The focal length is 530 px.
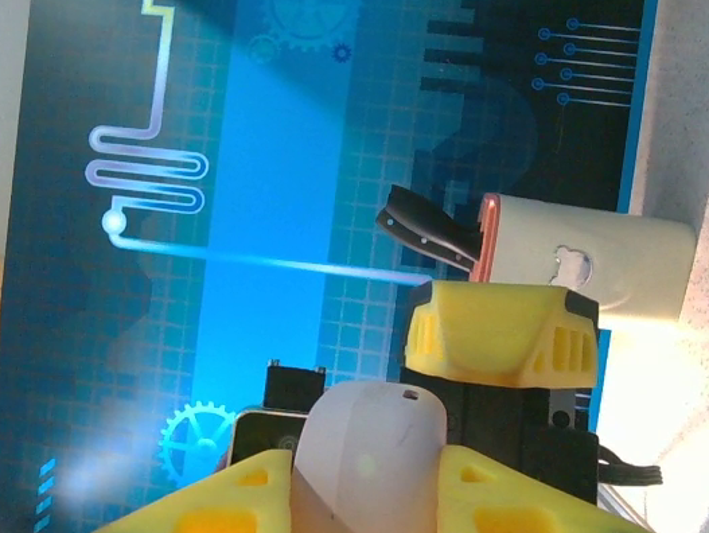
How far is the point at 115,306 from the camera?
0.847 m

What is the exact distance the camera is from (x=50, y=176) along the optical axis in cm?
86.6

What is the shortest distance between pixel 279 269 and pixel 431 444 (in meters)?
0.741

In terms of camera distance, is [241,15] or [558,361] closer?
[558,361]

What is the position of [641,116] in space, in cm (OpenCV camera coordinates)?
(39.7, -20.8, 72.8)

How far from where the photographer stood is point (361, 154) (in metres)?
0.806

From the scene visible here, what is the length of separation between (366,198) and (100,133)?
1.467 feet

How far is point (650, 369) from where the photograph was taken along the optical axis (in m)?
0.576

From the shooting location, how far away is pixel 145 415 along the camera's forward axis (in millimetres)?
834

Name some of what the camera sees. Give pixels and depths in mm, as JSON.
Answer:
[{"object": "knife block", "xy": [585, 268], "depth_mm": 531}]

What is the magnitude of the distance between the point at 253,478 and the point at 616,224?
21.20 inches

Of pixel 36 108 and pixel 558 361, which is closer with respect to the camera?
pixel 558 361

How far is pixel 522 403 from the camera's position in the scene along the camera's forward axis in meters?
0.175

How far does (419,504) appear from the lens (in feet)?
0.259

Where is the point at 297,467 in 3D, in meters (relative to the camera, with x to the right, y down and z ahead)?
(-0.009, 0.033, 0.085)

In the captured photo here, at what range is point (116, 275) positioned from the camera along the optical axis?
84.8 centimetres

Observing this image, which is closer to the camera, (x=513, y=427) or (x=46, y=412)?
(x=513, y=427)

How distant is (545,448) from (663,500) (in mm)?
451
